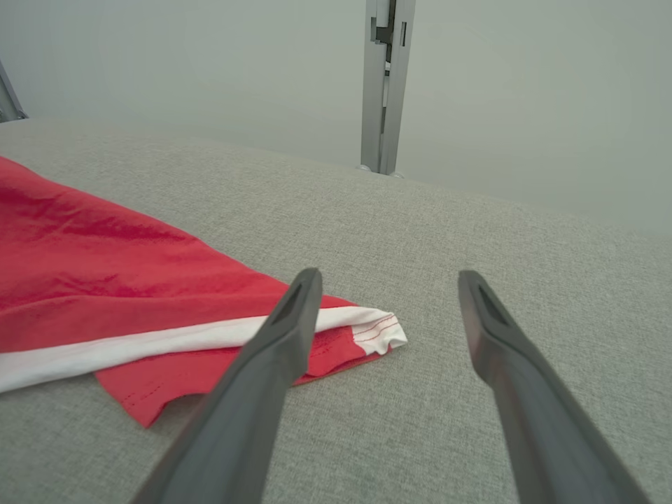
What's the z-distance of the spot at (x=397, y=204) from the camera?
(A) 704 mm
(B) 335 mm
(B)
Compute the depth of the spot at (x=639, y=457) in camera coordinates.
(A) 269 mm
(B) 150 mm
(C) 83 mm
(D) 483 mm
(B)
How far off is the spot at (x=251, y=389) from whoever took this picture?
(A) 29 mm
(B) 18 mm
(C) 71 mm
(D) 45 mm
(C)
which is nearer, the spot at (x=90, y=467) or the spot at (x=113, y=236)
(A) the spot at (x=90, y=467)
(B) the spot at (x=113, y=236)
(A)
